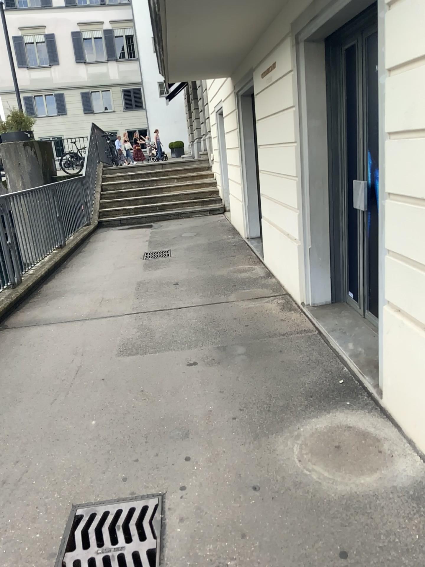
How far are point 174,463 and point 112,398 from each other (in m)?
0.79

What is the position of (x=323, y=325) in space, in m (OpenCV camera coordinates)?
(0.86, 0.37, 3.62)

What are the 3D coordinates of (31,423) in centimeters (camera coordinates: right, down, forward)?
(-105, 84, 272)

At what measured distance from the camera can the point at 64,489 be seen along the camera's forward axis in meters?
2.16

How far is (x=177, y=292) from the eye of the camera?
4.91 meters

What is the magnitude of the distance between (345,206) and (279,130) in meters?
1.02

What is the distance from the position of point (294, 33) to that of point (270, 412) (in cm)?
274

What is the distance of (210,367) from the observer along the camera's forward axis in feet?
10.5

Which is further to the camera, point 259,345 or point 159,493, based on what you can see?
point 259,345

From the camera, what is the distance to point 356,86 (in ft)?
10.6

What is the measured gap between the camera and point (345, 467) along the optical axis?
2094 mm

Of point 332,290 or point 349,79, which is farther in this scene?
point 332,290

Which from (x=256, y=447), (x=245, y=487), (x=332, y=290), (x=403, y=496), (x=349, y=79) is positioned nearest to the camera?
(x=403, y=496)

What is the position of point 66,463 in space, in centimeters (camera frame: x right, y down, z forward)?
(-72, 93, 234)

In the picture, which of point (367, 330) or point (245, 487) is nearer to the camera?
point (245, 487)

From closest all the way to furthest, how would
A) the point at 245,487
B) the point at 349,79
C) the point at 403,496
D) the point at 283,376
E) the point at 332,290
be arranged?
the point at 403,496, the point at 245,487, the point at 283,376, the point at 349,79, the point at 332,290

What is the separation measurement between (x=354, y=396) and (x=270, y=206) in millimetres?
2714

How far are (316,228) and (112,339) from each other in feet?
6.26

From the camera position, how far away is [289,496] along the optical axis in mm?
1970

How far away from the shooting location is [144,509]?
203cm

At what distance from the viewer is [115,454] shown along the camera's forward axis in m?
2.38

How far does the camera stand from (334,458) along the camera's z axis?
7.08 ft

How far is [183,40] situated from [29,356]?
323 cm
